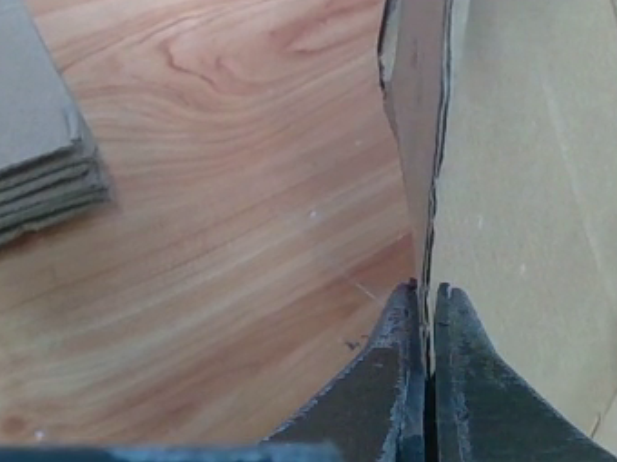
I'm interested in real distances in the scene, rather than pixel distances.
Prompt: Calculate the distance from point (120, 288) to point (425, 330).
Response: 146 mm

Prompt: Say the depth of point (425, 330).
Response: 119 mm

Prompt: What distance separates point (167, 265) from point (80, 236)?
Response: 27 mm

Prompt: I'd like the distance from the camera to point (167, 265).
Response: 252 mm

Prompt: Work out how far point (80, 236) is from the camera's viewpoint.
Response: 251 mm

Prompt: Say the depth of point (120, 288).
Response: 246 mm

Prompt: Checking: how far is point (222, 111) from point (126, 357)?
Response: 91 mm

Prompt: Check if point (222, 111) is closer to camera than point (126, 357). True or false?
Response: false

